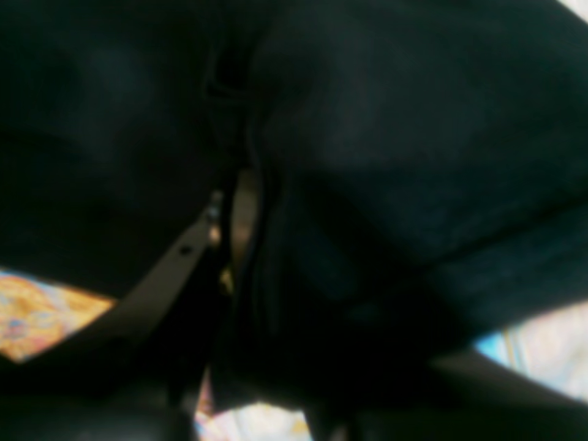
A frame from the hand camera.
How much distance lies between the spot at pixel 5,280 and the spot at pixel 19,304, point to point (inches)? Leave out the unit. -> 0.7
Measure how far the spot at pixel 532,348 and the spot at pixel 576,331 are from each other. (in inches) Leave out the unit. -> 1.0
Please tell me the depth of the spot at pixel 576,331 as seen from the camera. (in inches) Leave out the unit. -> 8.3
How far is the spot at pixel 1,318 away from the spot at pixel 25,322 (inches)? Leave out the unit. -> 0.7
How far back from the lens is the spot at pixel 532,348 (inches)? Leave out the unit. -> 8.4
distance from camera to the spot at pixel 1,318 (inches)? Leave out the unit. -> 8.4
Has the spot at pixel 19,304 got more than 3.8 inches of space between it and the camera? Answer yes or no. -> yes
